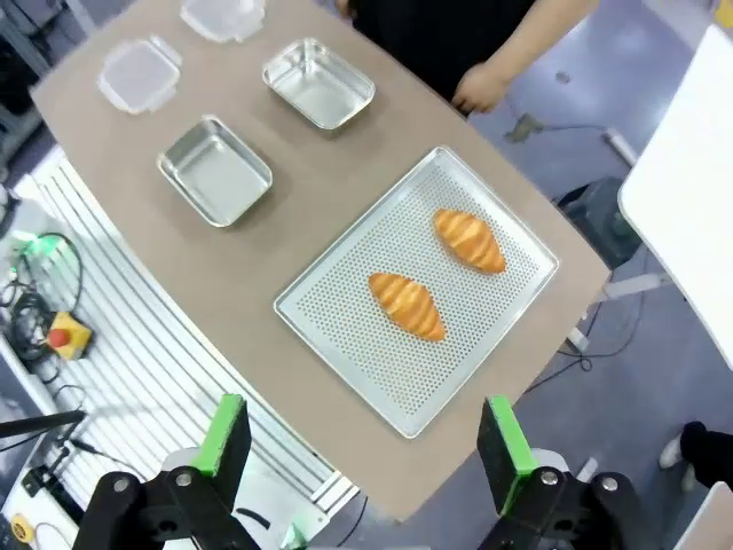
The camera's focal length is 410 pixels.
The camera sees the bread at 406,300 at a depth of 61.5 centimetres.
The longest side of the bread at 406,300 is approximately 13.3 centimetres.
In camera coordinates, the perforated silver metal tray at 406,375 has a depth of 64.4 centimetres.
The real width of the bread at 406,300 is roughly 7.0 centimetres.
